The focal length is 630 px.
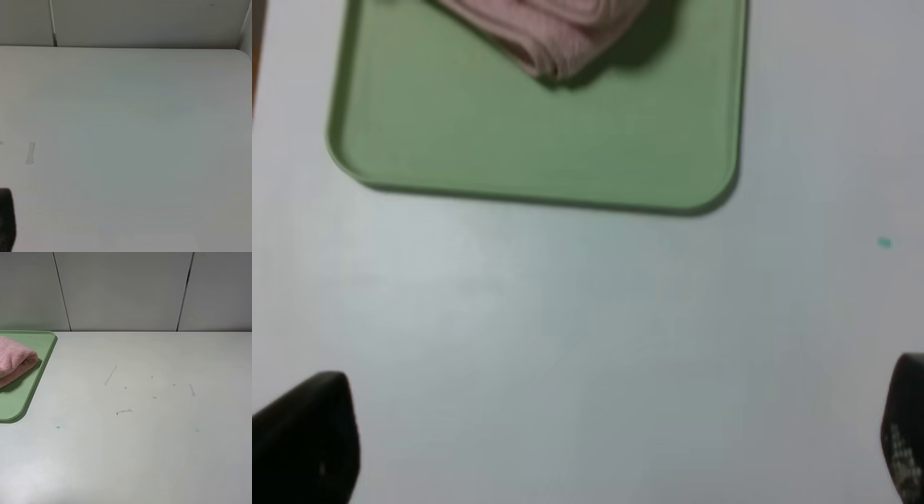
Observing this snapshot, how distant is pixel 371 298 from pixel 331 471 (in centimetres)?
32.0

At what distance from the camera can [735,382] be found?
14.90 inches

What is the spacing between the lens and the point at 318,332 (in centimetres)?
38.9

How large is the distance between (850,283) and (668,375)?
0.12 m

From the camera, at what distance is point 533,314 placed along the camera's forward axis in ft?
1.27

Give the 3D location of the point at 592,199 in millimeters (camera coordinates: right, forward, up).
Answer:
(0, 394, 36)

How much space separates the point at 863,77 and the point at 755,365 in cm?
19.5

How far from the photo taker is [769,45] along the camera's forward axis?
0.41m

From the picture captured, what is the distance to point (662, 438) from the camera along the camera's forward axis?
1.226 feet

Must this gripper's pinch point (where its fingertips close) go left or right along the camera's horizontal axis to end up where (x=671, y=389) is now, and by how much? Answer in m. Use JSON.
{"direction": "right", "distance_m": 0.043}

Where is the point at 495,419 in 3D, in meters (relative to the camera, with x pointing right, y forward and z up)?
(-0.058, 0.378, -0.097)

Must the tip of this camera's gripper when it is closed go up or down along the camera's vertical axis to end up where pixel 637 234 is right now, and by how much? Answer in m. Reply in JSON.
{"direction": "up", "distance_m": 0.043}

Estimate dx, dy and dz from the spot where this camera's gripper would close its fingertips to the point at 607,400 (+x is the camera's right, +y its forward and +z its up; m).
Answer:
(0.005, 0.255, -0.056)

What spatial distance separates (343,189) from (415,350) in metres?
0.11

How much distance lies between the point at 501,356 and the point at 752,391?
0.494 ft

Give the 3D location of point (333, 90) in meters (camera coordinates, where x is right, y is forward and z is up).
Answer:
(-0.165, 0.410, 0.106)

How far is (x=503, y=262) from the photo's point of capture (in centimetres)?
39.4

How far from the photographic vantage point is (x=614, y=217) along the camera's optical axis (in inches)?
15.60

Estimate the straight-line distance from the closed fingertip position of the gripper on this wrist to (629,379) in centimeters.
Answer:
26.1

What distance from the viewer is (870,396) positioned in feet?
0.34

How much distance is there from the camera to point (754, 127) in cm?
40.3

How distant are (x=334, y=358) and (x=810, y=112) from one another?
0.33 meters
